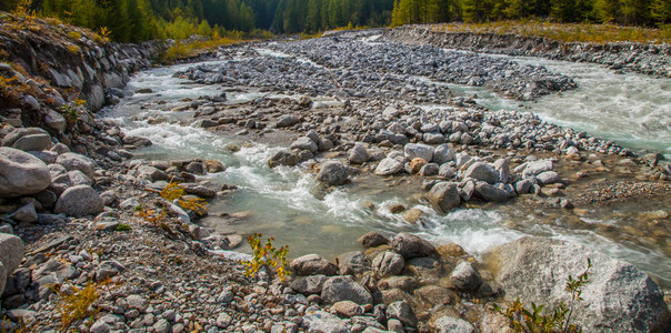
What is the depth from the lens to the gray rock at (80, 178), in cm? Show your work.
Opposite edges: (68, 178), (91, 179)
Physical span across the line of sight ≈ 35.1 cm
Span in pixels = sqrt((91 - 68)^2 + (179 - 178)^2) = 23 px
Focal length ≈ 360 px
Depth = focal length * physical span / span in pixels = 360 * 35.1 / 23 = 549.4 cm
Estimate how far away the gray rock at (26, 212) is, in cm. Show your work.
Opposite edges: (12, 215), (37, 215)
Physical span across the line of sight ≈ 31.4 cm
Span in pixels = 37 - 12 = 25 px
Depth = focal length * physical span / span in pixels = 360 * 31.4 / 25 = 452.2 cm
